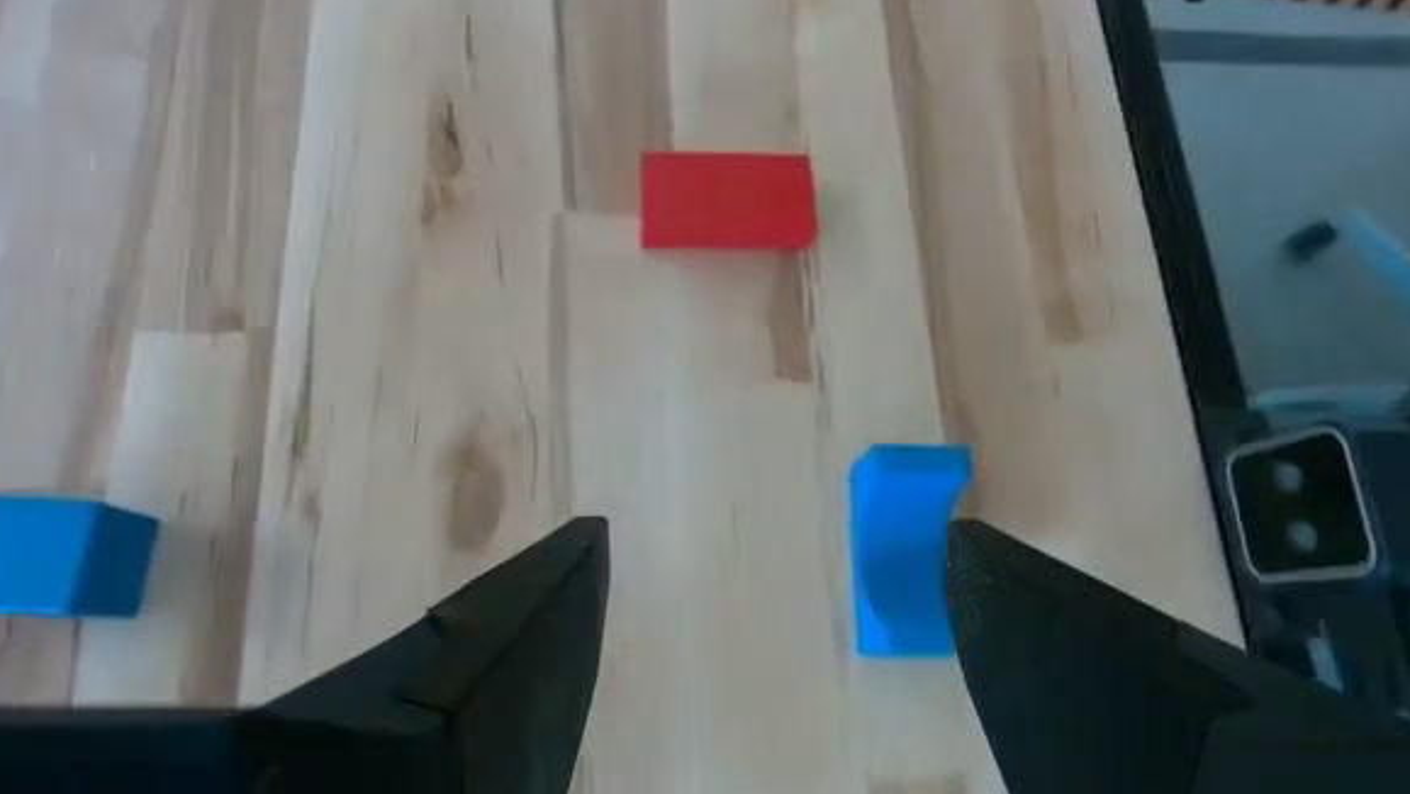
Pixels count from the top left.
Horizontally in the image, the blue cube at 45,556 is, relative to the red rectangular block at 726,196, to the left.
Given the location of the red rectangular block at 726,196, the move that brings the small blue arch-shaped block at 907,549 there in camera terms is 54 millimeters to the left, 116 millimeters up and 32 millimeters forward.
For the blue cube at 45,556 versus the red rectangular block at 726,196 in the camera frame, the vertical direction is down.
